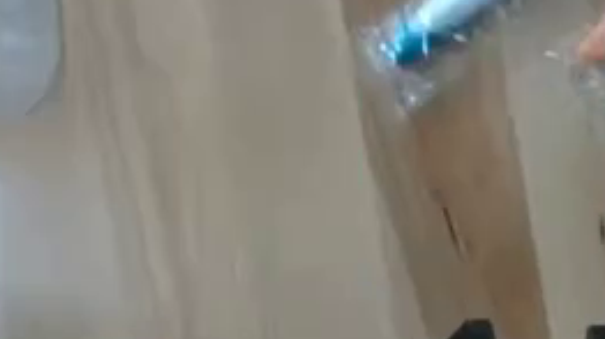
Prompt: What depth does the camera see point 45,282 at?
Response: Roughly 26.3 cm.

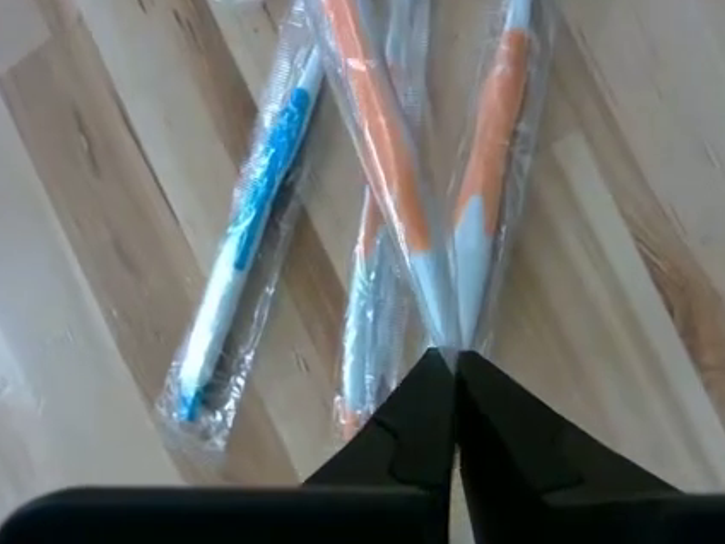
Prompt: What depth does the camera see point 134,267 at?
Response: Roughly 20.6 cm.

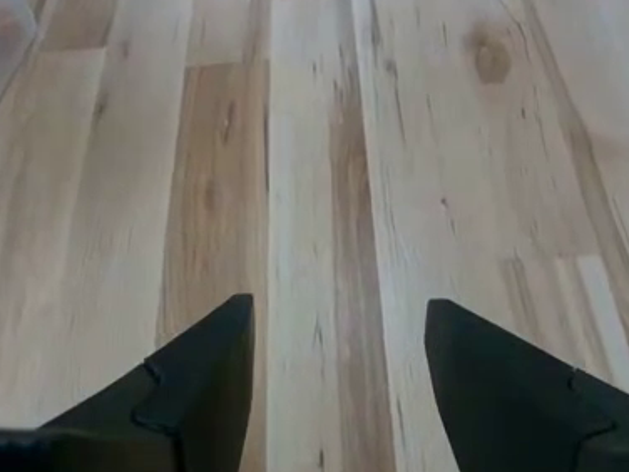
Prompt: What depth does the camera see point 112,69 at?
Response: Roughly 27.7 cm.

